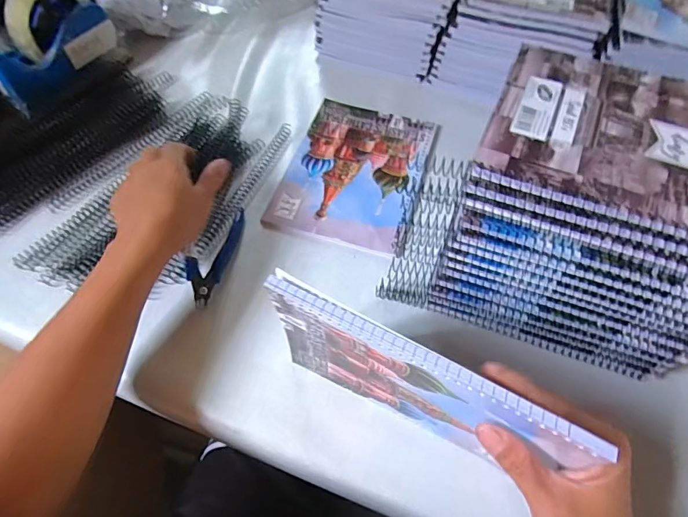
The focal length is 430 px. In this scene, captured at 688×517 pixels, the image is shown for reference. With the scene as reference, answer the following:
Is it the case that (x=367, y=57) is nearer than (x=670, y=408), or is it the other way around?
(x=670, y=408)

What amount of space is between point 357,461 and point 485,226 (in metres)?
0.20

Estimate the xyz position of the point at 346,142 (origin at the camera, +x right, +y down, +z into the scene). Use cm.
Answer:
(0.2, -13.6, 50.6)

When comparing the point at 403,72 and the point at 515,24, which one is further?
the point at 403,72

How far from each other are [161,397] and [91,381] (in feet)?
0.23

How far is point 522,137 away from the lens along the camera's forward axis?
291mm

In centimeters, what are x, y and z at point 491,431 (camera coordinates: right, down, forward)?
(8.3, 9.7, 24.1)

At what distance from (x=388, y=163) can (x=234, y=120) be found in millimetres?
185

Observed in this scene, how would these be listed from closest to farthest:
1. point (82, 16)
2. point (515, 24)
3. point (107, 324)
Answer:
1. point (107, 324)
2. point (515, 24)
3. point (82, 16)

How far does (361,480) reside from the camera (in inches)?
13.09

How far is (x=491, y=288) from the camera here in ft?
1.15

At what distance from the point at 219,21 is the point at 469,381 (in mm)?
615

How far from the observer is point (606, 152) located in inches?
11.04

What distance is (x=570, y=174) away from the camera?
0.894 feet

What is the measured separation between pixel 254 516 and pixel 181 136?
425 mm

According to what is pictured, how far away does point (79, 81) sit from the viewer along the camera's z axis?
535 mm

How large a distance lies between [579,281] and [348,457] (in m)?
0.22

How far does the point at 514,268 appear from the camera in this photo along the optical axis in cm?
32.7

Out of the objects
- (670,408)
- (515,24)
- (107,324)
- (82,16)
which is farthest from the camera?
(82,16)

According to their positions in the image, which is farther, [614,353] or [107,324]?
[614,353]

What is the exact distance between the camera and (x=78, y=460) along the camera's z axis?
29.2 cm

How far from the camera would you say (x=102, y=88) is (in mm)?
540

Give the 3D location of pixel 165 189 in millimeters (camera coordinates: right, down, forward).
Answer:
(-151, -58, 362)
